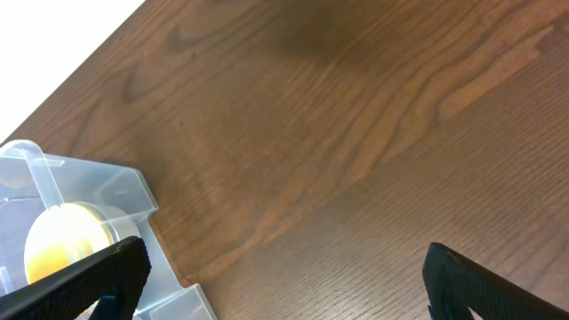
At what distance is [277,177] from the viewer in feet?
1.04

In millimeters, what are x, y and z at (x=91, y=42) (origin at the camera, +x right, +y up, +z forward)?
(-265, 162, 397)

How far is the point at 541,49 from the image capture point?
25.6 centimetres

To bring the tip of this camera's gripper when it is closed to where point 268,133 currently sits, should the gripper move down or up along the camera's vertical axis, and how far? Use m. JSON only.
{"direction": "up", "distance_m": 0.063}

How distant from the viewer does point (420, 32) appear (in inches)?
11.21

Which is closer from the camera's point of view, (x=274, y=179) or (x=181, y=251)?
(x=274, y=179)

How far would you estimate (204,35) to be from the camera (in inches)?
13.83

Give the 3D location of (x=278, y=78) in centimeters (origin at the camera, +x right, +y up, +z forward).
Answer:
(-0.4, 9.0, 32.3)

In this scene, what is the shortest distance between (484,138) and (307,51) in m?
0.19

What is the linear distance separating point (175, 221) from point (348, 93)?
25.0 cm

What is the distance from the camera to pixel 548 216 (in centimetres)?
24.9

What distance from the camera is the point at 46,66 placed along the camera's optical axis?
1.339 feet

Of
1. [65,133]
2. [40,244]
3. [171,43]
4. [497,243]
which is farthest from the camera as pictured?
[65,133]

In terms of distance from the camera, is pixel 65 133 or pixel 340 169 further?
pixel 65 133

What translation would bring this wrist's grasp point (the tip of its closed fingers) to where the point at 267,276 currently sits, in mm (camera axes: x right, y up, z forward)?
(-16, -95, 221)

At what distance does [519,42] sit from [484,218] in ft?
0.54

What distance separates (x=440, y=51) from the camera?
27.9 cm

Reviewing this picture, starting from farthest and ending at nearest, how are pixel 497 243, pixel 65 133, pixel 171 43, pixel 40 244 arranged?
pixel 65 133
pixel 171 43
pixel 40 244
pixel 497 243

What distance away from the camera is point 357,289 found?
289mm

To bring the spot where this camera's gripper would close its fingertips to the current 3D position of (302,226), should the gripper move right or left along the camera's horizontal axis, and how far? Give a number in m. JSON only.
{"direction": "right", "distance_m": 0.022}

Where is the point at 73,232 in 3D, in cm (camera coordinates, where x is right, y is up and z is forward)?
(-21.7, -7.6, 29.7)

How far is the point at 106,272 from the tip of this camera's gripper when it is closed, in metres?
0.05

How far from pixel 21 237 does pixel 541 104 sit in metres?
0.65

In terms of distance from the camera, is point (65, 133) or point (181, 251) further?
point (65, 133)

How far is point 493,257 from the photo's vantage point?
0.26 metres

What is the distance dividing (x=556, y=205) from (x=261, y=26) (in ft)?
1.10

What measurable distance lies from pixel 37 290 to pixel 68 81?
0.45 meters
